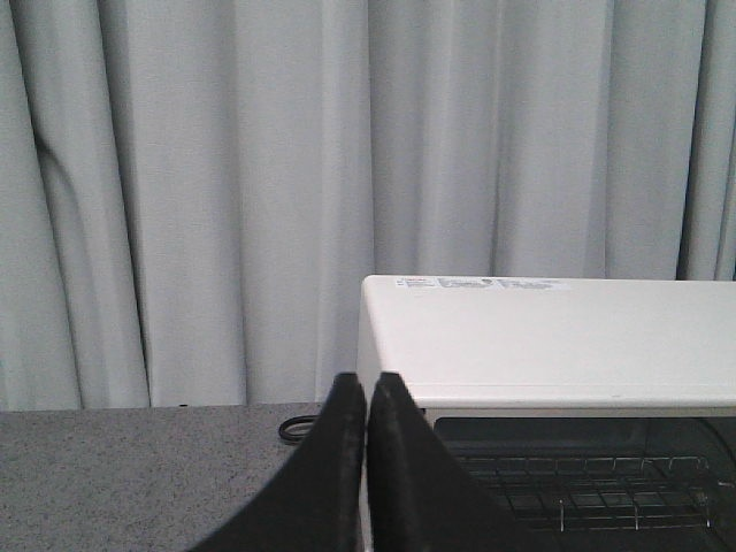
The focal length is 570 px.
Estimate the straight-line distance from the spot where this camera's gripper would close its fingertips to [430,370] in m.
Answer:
0.213

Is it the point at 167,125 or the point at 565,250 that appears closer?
the point at 167,125

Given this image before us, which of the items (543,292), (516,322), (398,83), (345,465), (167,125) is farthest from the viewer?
(398,83)

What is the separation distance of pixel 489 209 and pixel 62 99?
46.0 centimetres

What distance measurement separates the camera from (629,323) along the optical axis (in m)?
0.407

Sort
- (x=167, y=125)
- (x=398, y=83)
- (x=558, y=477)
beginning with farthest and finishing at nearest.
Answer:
(x=398, y=83)
(x=167, y=125)
(x=558, y=477)

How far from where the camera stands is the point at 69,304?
0.608 metres

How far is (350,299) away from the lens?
2.065ft

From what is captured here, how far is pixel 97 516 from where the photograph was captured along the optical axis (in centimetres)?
48.4

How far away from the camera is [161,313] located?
61.3 cm

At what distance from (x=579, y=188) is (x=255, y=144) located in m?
0.354

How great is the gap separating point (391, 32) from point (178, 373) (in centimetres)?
43.6

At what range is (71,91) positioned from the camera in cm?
54.0

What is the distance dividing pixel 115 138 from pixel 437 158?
33.3 cm

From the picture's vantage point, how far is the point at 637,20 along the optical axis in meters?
0.610

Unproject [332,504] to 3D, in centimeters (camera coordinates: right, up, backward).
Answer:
(-0.4, -3.0, -6.8)

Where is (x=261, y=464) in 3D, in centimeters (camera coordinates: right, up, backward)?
(-10.5, -20.6, -55.7)

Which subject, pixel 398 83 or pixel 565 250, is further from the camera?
pixel 565 250

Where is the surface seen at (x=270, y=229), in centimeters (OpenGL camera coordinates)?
(-10.7, 2.6, -61.9)

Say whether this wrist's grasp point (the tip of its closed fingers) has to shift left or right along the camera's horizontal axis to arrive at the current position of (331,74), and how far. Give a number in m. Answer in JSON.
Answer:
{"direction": "left", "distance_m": 0.036}

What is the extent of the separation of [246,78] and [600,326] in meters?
0.406

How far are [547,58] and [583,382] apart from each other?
396 mm

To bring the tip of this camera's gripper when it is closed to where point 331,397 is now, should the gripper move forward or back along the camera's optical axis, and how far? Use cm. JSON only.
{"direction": "back", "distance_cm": 1.8}

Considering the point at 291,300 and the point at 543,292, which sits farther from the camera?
the point at 291,300

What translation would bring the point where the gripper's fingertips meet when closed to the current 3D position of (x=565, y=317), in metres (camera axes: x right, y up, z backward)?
(0.142, -0.014, -0.295)

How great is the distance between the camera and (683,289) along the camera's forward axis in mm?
486

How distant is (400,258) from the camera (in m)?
0.661
